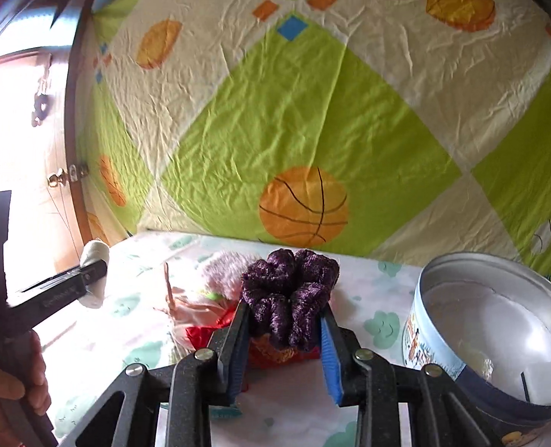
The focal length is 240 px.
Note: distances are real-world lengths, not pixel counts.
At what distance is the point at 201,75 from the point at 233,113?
0.106 meters

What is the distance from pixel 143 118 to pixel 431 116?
20.84 inches

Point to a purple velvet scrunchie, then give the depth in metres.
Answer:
[288,295], 0.117 metres

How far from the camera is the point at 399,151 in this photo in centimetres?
28.1

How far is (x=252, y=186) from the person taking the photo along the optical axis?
384 mm

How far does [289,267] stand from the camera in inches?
4.81

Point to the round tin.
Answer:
(501,330)

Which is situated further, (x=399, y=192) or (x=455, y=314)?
(x=399, y=192)

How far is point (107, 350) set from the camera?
19.4cm

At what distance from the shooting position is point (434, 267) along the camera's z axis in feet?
0.810

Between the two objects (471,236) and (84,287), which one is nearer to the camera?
(84,287)

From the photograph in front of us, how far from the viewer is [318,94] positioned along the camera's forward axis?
0.291 metres

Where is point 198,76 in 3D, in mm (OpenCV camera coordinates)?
(-136, -264, 344)

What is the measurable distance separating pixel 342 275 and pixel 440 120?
10.83 inches

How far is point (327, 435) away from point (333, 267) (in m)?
0.135

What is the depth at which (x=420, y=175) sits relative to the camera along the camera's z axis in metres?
0.284

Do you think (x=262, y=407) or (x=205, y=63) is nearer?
(x=262, y=407)

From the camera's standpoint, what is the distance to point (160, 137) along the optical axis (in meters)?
0.419

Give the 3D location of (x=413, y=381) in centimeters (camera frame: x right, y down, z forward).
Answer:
(4.8, 5.4, 5.8)
